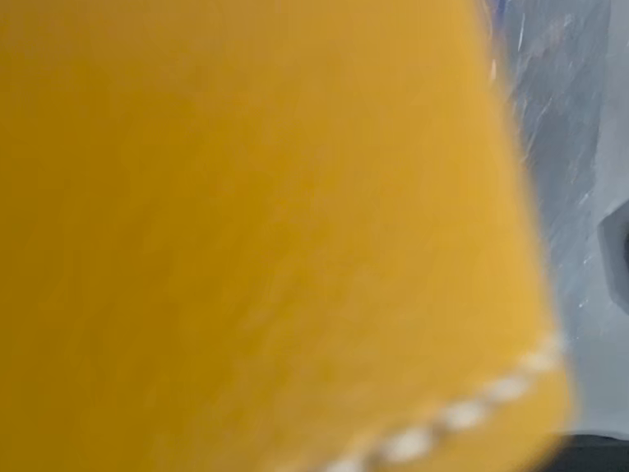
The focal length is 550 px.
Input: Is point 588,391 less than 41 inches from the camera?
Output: yes
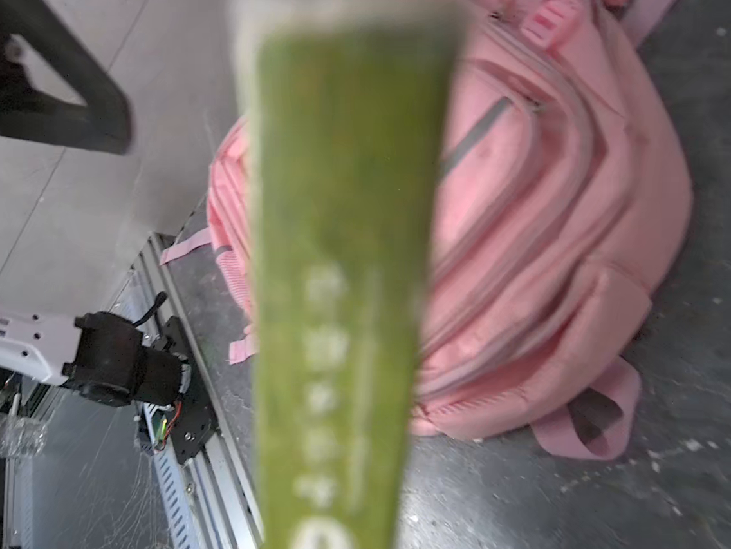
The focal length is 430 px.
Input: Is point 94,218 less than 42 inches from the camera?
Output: yes
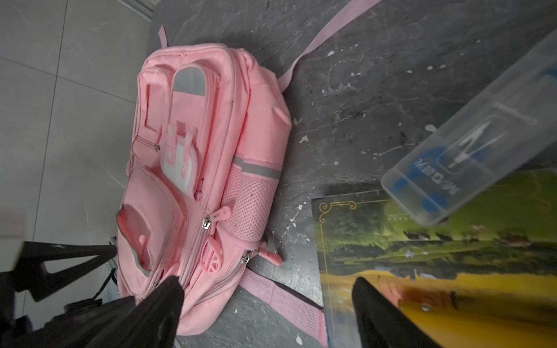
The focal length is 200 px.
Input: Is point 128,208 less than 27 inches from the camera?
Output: yes
